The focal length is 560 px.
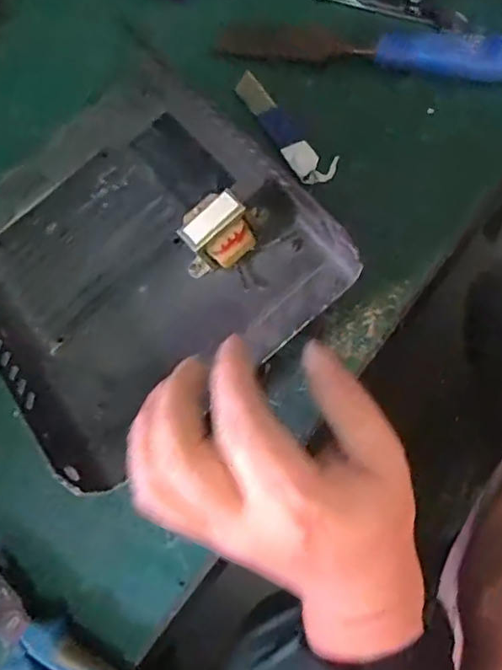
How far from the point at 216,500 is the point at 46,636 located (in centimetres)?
15.2

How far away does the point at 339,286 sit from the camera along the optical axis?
0.298m

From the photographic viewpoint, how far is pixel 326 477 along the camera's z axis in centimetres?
21.1

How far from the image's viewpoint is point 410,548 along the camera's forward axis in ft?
0.800

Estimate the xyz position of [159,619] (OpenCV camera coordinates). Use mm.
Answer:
(-45, 143, 300)

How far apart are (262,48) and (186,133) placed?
0.356 feet

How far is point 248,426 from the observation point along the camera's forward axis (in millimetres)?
207

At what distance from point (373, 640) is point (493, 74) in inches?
13.06

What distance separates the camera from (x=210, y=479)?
20.7 cm

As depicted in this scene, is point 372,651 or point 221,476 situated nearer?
point 221,476

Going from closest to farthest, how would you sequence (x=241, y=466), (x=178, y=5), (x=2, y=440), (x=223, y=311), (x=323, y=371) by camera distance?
(x=241, y=466), (x=323, y=371), (x=223, y=311), (x=2, y=440), (x=178, y=5)

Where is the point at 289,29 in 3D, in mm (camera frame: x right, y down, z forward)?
(30, -231, 402)

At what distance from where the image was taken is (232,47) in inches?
16.11

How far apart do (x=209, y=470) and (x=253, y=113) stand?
27.5 centimetres

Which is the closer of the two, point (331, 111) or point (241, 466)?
point (241, 466)

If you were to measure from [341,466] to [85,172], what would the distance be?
262 mm

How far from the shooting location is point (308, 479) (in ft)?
0.675

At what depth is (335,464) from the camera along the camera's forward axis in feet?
0.721

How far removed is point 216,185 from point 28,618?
25.3 centimetres

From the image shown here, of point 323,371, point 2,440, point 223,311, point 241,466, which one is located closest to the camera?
point 241,466

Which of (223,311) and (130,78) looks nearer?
(223,311)

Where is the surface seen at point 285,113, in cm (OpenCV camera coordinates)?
(2.6, -15.7, 38.0)

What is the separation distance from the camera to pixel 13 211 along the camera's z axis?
37.7cm
